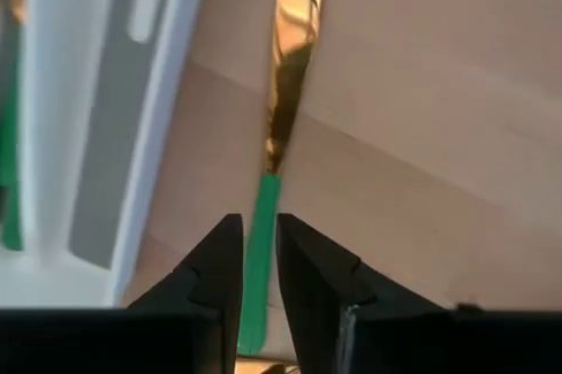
- Give me the fingertip distance to the green handle @ (260, 236). Measure in cm.
- 8.2 centimeters.
